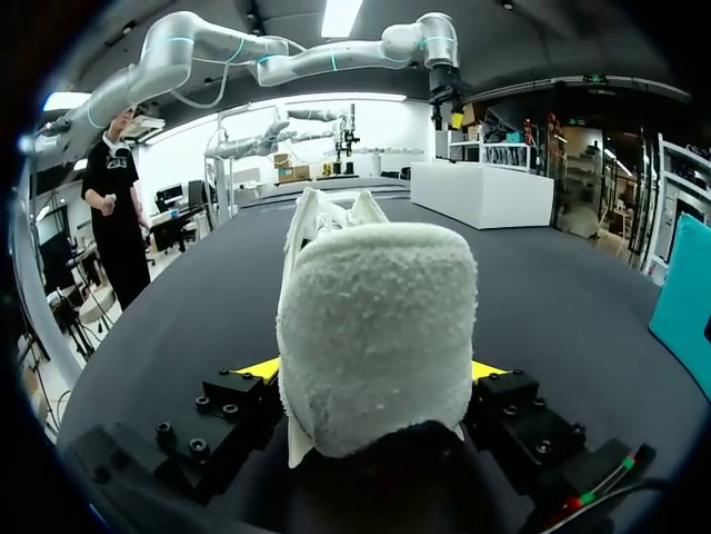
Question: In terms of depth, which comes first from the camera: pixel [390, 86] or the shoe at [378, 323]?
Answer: the shoe at [378, 323]

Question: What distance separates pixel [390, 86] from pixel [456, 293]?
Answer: about 526.7 centimeters

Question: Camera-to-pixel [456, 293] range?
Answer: about 6.1 centimeters

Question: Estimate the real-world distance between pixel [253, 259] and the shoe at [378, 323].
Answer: about 36.4 centimeters

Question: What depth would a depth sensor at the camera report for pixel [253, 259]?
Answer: about 35.8 centimeters

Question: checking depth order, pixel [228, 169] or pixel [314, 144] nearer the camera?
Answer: pixel [228, 169]

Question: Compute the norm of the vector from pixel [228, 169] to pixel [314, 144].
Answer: about 233.7 centimeters

